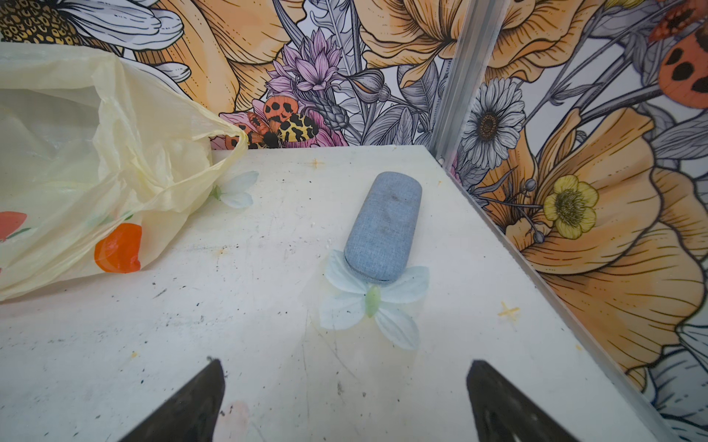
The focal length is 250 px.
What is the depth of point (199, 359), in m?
0.18
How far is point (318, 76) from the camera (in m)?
0.38
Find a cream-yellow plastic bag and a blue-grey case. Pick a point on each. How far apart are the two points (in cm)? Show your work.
Cream-yellow plastic bag: at (116, 195), depth ≈ 20.8 cm
Blue-grey case: at (377, 249), depth ≈ 22.7 cm
Difference in the image plane ≈ 22.5 cm
Depth difference = 22.7 − 20.8 = 1.9 cm
Total distance = √(difference in the image plane² + depth difference²) = √(22.5² + 1.9²) = 22.6 cm
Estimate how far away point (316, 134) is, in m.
0.43
